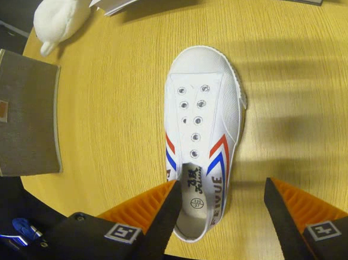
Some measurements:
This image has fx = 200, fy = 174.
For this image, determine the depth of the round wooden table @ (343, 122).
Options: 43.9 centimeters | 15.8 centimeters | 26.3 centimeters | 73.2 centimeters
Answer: 15.8 centimeters
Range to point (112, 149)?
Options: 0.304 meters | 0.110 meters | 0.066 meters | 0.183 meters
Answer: 0.304 meters
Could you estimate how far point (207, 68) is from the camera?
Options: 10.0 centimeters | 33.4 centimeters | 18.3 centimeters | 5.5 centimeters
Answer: 18.3 centimeters
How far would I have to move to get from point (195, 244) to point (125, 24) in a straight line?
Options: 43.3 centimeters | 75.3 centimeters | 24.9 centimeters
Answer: 43.3 centimeters
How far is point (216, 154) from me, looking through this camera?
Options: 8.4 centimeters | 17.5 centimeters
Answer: 17.5 centimeters
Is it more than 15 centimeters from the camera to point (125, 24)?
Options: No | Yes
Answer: Yes
